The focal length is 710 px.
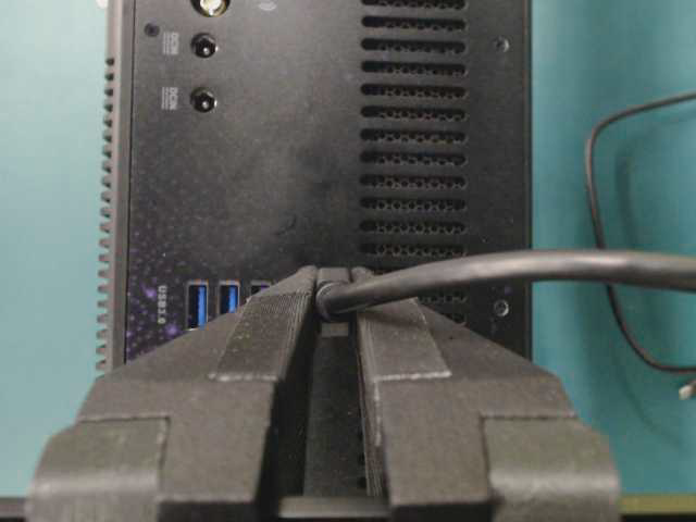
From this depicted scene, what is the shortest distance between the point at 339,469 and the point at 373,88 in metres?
0.105

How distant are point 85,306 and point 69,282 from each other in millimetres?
15

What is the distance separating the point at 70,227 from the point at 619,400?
312mm

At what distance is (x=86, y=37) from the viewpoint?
0.368 m

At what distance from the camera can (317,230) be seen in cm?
19.1

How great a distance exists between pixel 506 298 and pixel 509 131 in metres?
0.047

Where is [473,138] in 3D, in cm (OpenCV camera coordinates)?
(3.6, -3.7, 19.5)

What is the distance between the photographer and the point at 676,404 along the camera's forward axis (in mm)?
396

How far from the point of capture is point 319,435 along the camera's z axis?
19.0cm

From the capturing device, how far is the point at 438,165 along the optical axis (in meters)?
0.194

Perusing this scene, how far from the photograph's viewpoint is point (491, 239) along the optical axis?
19.5 cm

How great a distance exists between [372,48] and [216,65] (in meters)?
0.043

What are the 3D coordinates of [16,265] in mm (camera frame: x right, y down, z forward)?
(-169, -3, 365)

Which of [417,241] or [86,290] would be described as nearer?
[417,241]

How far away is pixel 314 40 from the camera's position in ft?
0.630

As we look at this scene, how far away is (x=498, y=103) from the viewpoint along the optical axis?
0.196m

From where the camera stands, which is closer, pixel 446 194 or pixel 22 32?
pixel 446 194

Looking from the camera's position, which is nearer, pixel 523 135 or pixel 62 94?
pixel 523 135

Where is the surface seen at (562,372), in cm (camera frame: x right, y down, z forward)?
(12.2, 5.6, 39.2)

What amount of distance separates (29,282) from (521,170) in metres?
0.273

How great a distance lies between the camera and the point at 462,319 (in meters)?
0.196
